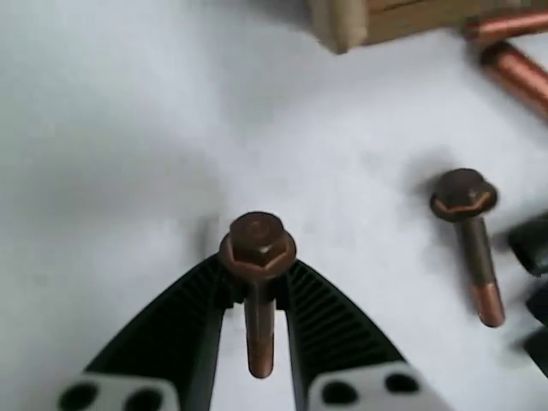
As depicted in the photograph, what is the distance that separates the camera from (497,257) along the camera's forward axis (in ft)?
0.508

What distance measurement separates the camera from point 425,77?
0.123m

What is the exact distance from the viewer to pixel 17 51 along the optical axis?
0.391 feet

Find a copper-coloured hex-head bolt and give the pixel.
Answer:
(258,244)

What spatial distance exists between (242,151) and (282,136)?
0.048 feet

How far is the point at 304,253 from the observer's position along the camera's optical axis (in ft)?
0.504

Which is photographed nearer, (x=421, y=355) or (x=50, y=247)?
(x=50, y=247)

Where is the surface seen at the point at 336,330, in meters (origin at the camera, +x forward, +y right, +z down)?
(0.096, 0.016, 0.031)

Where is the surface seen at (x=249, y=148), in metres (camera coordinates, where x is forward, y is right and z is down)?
(0.134, -0.009, -0.020)

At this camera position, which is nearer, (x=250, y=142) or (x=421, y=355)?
(x=250, y=142)

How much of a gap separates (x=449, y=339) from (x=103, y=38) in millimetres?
180

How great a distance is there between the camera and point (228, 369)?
0.599 ft

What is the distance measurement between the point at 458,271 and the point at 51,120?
0.161m

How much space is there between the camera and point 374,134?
0.131m

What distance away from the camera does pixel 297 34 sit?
11.7cm

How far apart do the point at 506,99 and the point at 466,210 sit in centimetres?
3.8

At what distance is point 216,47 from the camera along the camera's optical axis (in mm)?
118

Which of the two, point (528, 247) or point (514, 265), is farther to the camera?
point (514, 265)
